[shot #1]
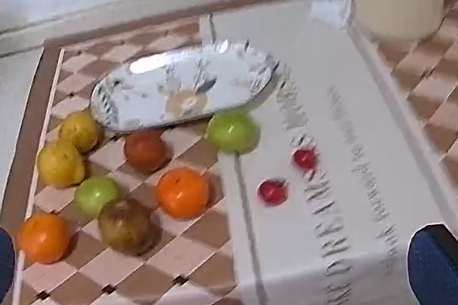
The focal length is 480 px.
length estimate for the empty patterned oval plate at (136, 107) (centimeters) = 30
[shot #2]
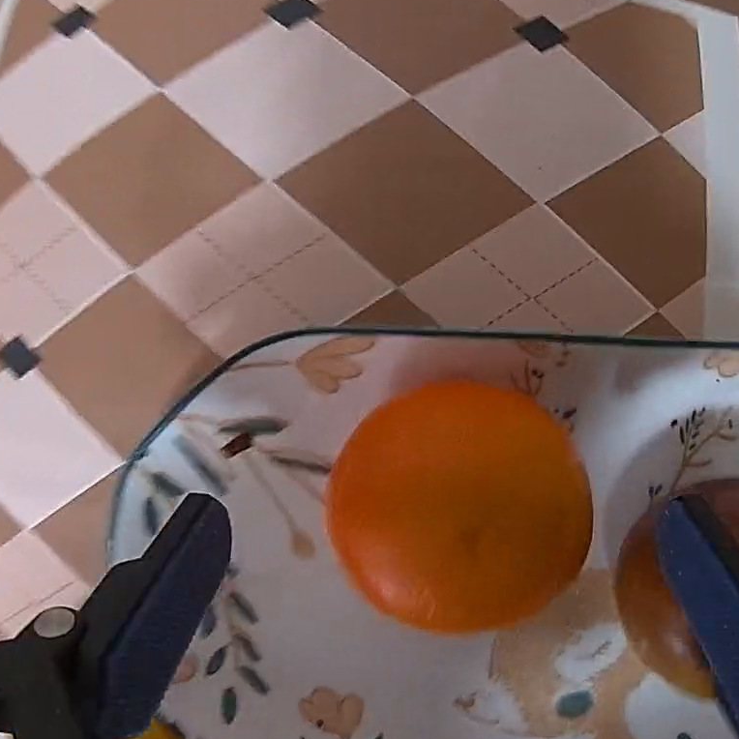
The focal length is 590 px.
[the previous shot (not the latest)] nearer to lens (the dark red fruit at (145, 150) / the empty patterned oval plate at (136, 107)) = dark red fruit
